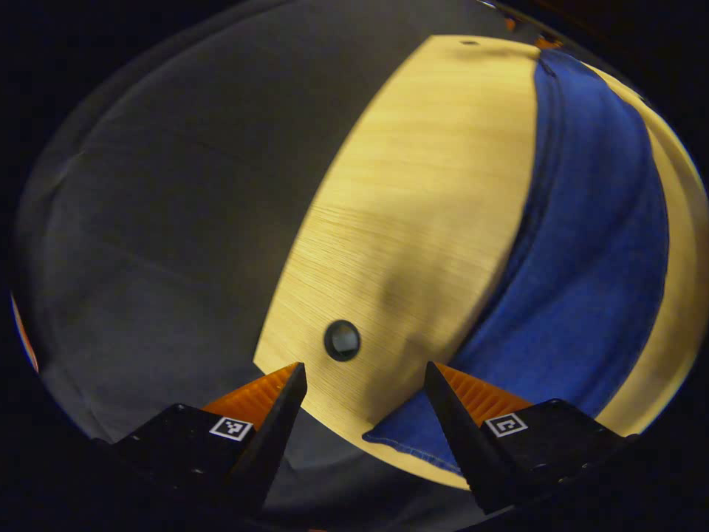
Which is at a greater distance from the camera, point (170, 287) or point (457, 387)?
point (170, 287)

Looking at this photo, is point (442, 325) or point (354, 304) farther from where the picture was taken?
point (354, 304)

Are the camera and point (409, 310) separated by more than 0.3 m? Return a boolean.
false

Find the real distance, not the image one, between point (187, 369) and point (354, 304).
about 0.243 m

Is it point (187, 369) or point (272, 379) that's closer to the camera?
point (272, 379)

Kindly provide the distance between point (457, 387) and point (409, 310).
about 0.091 m

